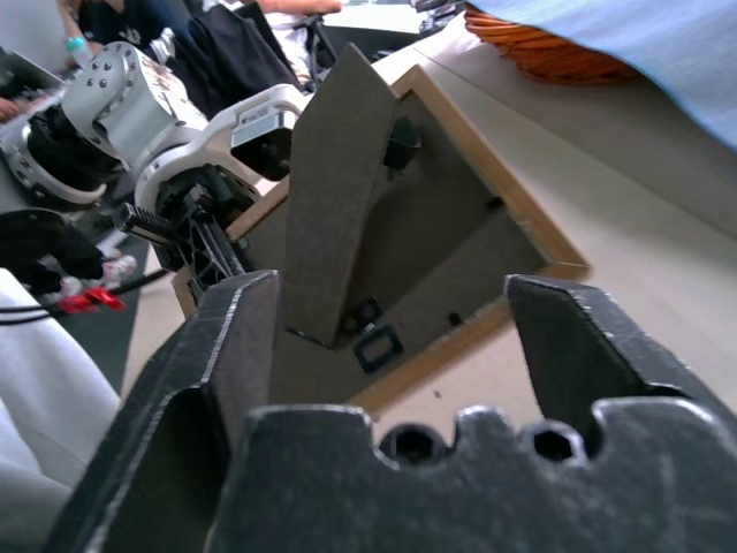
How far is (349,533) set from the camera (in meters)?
0.045

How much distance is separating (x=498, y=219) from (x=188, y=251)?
147 millimetres

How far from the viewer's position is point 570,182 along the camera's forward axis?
12.43 inches

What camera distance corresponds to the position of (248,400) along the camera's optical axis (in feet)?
0.251

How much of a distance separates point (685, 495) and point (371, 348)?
128mm

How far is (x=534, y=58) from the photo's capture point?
1.223 feet

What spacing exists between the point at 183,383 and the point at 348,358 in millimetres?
115

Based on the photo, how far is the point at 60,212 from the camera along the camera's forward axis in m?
0.310

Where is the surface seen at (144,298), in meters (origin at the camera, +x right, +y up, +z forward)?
(-0.210, -0.022, 0.435)

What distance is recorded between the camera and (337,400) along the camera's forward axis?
17.6cm

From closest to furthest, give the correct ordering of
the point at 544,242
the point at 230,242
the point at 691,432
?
the point at 691,432 → the point at 544,242 → the point at 230,242

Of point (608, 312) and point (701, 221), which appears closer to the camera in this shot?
point (608, 312)

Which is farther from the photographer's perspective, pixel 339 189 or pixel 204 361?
pixel 339 189

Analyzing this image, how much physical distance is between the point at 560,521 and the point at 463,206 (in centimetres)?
12.8

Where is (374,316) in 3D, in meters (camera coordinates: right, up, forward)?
(0.005, -0.015, 0.173)

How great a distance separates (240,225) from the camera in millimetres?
222

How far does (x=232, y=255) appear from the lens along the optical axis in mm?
211

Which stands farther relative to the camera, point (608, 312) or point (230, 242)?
point (230, 242)

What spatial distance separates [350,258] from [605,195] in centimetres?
21.1

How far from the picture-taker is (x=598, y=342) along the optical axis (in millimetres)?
69

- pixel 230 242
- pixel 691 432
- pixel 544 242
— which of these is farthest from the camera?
pixel 230 242

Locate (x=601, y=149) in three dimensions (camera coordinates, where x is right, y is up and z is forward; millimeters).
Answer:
(173, 92, 326)

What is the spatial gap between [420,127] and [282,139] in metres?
0.076
